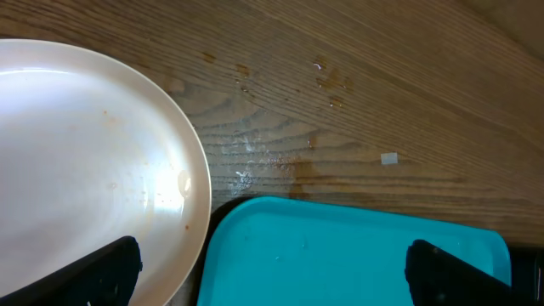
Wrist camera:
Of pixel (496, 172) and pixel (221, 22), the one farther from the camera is pixel (496, 172).
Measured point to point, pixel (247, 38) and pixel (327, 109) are 10.2 cm apart.
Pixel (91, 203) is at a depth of 18.1 cm.
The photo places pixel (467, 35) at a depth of 39.3 cm.
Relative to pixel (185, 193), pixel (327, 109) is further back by 7.7 cm.
